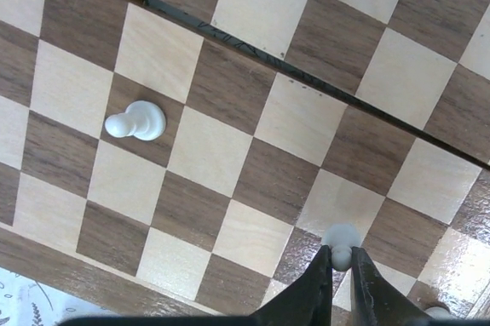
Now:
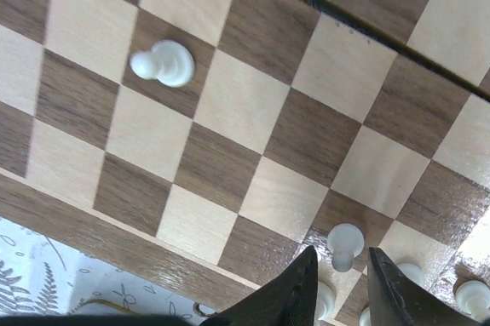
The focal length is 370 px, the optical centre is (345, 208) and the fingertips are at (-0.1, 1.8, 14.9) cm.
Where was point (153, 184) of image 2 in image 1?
[132, 227]
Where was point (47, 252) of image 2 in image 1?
[34, 293]
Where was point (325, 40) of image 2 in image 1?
[282, 95]
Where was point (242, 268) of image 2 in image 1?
[218, 303]
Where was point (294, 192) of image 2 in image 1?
[262, 231]
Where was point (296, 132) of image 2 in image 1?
[261, 176]
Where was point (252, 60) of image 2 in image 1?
[217, 114]
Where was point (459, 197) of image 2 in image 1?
[414, 229]
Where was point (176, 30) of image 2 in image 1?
[148, 90]
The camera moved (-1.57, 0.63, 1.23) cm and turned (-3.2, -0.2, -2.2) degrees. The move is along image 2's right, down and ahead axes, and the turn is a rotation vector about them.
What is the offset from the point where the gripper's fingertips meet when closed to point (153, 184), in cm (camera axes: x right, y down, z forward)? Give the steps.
Same point in image 1: (132, 227)
Lens distortion: small
With the camera's turn undone = (132, 227) rotated by (3.2, 0.2, 2.2) degrees = (134, 198)
Parallax in x = 134 - 153 = -19 px
Pixels from centre = 134 - 345 = -211 px
Depth = (focal length × move right - pixels from centre × move ahead) / parallax = (370 × (-1.57) - (-211) × 1.23) / (-19) = (-580.9 - (-259.53)) / (-19) = -321.37 / (-19) = 16.9 cm
Right of the camera = (x - centre x) × depth / focal length = (153 - 345) × 16.9 / 370 = -8.8 cm
Down from the camera = (y - centre y) × depth / focal length = (184 - 208) × 16.9 / 370 = -1.1 cm
From the fingertips = (right, down, depth) - fingertips = (-8.8, -1.1, 16.9) - (-0.1, 1.8, 14.9) = (-8.7, -2.9, 2.0) cm
Is that point where the fingertips would close? no
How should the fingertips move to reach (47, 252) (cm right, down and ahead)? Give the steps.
Same point in image 1: (34, 293)
Lens distortion: small
With the camera's turn undone = (34, 293) rotated by (3.2, 0.2, 2.2) degrees = (37, 260)
Parallax in x = 37 - 47 = -10 px
Pixels from centre = 37 - 345 = -308 px
Depth = (focal length × move right - pixels from centre × move ahead) / parallax = (370 × (-1.57) - (-308) × 1.23) / (-10) = (-580.9 - (-378.84)) / (-10) = -202.06 / (-10) = 20.2 cm
Right of the camera ≈ -16.5 cm
Down from the camera ≈ 2.4 cm
From the fingertips = (right, down, depth) - fingertips = (-16.5, 2.4, 20.2) - (-0.1, 1.8, 14.9) = (-16.4, 0.6, 5.3) cm
Is that point where the fingertips would close? no
